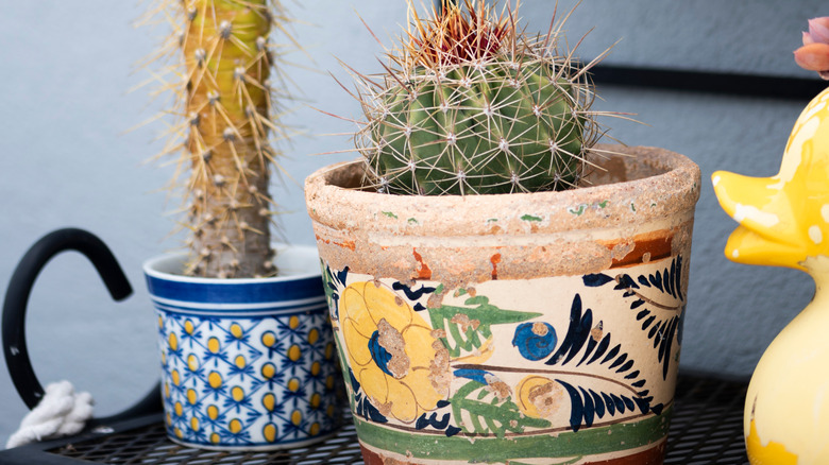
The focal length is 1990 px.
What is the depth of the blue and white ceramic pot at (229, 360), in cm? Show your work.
Endpoints: (277, 244), (276, 447)
Actual size ≈ 9.0 cm
Size in pixels = sqrt((277 - 276)^2 + (447 - 244)^2) = 203 px
Distance = focal length * actual size / size in pixels = 1990 * 9.0 / 203 = 88.2 cm
